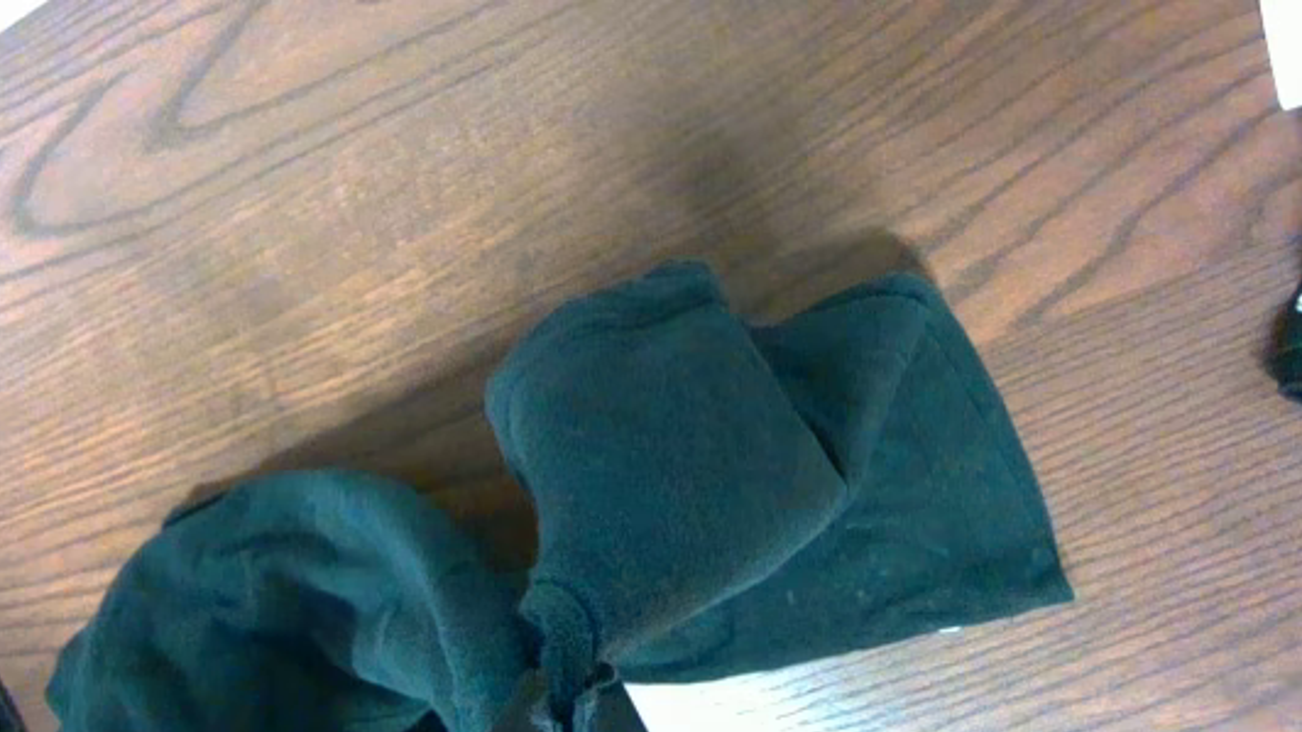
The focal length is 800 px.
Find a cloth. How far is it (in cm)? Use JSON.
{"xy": [884, 500], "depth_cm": 29.9}
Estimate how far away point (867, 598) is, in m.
0.304
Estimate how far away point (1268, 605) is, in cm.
27.1
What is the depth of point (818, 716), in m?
0.314
